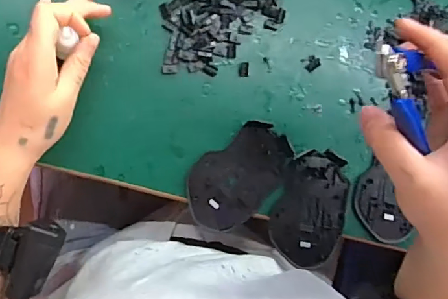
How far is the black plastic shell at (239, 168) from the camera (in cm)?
44.1
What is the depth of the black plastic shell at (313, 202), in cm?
45.5
